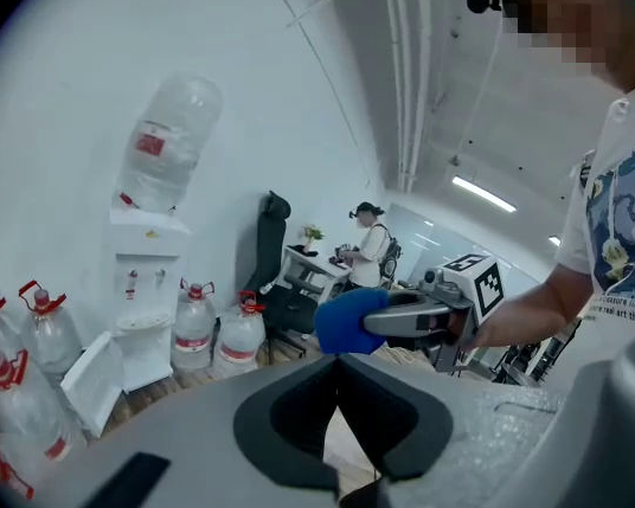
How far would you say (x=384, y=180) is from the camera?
389.0 cm

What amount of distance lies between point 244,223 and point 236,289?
565 millimetres

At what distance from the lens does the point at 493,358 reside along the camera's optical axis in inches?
103.11

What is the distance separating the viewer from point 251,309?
0.979 m

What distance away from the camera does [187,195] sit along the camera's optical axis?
2.727ft

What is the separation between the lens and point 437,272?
20.4 cm

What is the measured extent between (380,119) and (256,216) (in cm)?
250.0

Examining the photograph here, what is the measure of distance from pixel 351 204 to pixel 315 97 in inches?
69.06

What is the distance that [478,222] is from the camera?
3163 millimetres

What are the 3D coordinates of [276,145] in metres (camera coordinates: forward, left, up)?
(1.163, 0.300, 0.768)

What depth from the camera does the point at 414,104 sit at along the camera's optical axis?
1.590 m

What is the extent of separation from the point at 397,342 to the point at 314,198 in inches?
70.76

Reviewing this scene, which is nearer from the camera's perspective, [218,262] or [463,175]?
[218,262]

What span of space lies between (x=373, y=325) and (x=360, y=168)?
2769mm

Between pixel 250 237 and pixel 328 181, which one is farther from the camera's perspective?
pixel 328 181

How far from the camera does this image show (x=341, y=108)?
1500mm

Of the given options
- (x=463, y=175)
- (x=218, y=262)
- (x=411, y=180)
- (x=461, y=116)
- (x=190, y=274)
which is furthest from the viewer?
(x=411, y=180)

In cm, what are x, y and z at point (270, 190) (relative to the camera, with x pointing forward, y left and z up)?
(132.3, 36.0, 48.6)

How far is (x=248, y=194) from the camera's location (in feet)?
3.847

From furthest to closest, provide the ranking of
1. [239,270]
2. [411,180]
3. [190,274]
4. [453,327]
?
[411,180] → [239,270] → [190,274] → [453,327]

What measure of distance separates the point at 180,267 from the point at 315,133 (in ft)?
4.750

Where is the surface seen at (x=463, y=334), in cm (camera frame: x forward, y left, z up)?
(16.4, -17.6, -9.9)

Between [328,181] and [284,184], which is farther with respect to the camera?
[328,181]
